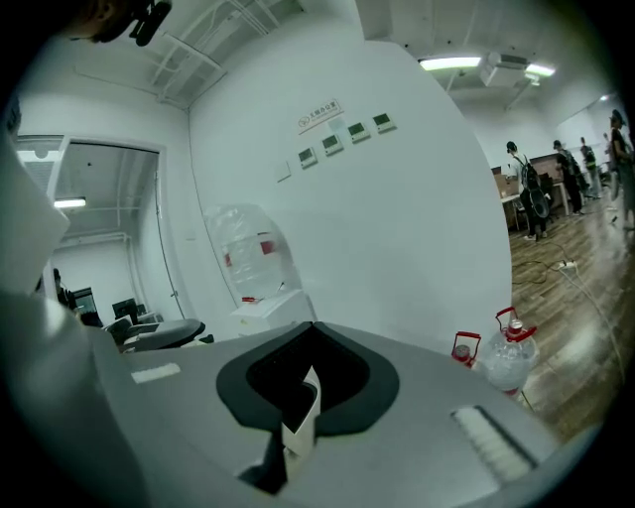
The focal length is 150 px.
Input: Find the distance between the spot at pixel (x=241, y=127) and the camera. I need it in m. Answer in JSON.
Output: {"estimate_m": 0.743}
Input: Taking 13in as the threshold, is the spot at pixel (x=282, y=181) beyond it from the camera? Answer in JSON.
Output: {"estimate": true}
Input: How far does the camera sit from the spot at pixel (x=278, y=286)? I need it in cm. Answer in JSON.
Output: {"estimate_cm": 66.2}
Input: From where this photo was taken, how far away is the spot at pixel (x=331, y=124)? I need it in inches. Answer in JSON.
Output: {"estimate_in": 22.1}
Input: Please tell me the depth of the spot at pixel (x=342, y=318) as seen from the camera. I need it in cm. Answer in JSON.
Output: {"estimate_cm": 70.1}
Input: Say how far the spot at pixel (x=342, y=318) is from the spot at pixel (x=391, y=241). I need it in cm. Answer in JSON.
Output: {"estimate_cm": 43.4}
